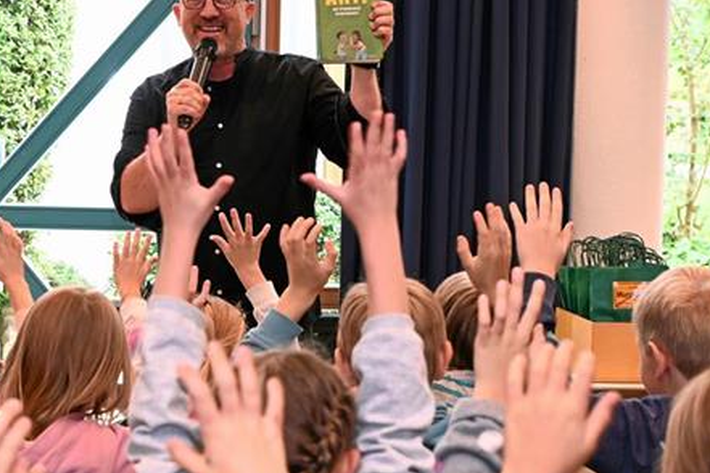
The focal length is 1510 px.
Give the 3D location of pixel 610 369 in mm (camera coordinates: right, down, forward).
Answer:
(709, 369, 4240)

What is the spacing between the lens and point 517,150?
527cm

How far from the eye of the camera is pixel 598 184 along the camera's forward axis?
5.21 m

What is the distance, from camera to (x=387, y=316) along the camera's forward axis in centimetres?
172

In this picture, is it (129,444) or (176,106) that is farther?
(176,106)

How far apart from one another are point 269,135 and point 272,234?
0.82 ft

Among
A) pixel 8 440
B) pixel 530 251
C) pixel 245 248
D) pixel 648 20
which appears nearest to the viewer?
pixel 8 440

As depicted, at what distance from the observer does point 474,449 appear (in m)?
1.61

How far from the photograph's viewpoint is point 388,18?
3.17 meters

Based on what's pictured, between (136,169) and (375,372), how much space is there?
201 centimetres

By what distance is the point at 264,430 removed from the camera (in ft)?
4.19

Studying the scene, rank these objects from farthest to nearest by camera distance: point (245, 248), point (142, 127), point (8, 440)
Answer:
point (142, 127)
point (245, 248)
point (8, 440)

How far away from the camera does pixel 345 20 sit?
10.5 feet

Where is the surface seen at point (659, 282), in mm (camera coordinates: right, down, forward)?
(509, 77, 2571)

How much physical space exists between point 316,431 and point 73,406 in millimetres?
800

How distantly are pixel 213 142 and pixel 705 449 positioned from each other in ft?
7.89

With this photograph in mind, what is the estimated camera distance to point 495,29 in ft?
17.3

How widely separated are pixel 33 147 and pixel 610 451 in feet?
11.6

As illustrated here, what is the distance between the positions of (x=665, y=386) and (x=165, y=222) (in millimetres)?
1025

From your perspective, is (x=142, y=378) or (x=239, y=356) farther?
(x=142, y=378)

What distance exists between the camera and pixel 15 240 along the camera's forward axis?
316 cm

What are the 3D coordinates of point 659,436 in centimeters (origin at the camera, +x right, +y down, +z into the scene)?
(44, 29, 221)

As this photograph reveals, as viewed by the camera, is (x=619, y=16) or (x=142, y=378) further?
(x=619, y=16)
